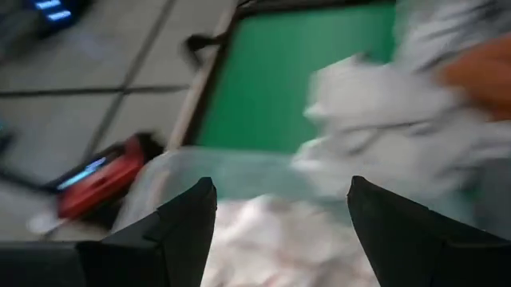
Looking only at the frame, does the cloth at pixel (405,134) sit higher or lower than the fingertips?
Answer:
higher
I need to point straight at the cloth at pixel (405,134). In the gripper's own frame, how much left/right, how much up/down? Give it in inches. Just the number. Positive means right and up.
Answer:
(6.5, -1.4)
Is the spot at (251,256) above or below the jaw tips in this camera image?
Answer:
below
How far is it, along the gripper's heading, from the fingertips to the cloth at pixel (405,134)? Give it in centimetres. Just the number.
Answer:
19.8
